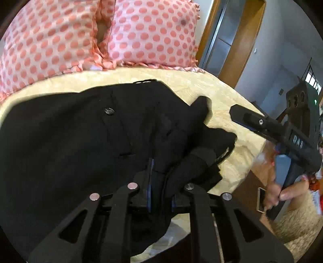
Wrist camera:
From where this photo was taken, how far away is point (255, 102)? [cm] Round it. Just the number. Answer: 217
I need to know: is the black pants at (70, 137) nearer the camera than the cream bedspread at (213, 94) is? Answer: yes
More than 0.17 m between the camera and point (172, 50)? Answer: yes
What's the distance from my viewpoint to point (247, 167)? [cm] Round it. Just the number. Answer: 18
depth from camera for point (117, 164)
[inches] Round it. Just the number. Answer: 5
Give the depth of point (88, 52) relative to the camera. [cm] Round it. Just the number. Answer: 28
